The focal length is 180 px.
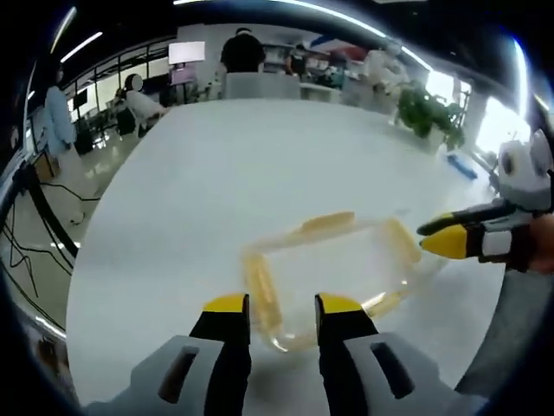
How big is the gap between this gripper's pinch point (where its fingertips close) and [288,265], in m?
0.044

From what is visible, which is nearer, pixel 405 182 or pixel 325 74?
pixel 405 182

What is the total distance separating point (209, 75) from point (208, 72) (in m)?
0.108

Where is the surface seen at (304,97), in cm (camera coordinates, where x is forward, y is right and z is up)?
(337.0, 47.1, 234.7)

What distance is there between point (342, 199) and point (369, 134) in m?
0.431

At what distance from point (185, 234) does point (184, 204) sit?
53 millimetres

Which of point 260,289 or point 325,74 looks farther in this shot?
point 325,74

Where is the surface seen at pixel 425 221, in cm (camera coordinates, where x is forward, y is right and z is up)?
(23.1, 23.3, -2.1)

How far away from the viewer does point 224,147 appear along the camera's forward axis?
34.7cm

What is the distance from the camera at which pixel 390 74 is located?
103.8cm

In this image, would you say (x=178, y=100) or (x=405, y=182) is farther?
(x=178, y=100)

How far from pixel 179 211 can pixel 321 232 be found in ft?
0.574

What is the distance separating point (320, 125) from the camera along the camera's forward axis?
534 mm

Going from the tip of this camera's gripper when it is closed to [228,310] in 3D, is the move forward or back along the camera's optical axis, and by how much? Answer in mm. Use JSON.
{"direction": "back", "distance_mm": 42}

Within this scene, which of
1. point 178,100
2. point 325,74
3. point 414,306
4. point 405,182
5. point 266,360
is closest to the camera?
point 266,360

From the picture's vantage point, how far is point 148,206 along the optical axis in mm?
206

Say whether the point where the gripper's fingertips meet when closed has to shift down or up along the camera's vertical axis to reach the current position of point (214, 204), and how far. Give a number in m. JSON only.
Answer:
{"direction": "up", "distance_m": 0.056}

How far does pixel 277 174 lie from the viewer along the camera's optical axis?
11.09 inches

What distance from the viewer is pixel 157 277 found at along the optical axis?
138 mm

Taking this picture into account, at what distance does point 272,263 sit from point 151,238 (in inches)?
5.60

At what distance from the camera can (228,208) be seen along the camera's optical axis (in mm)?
217

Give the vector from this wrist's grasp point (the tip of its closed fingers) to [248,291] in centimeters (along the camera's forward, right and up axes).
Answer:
(2.0, -2.6, -2.1)

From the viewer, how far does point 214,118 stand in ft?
1.711

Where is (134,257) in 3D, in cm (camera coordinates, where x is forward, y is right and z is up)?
(14.7, -16.2, -5.4)

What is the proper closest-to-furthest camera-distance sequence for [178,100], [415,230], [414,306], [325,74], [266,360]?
[266,360] < [414,306] < [415,230] < [178,100] < [325,74]

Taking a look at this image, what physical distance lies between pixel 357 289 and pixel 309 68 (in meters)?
5.293

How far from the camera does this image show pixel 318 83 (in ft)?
12.063
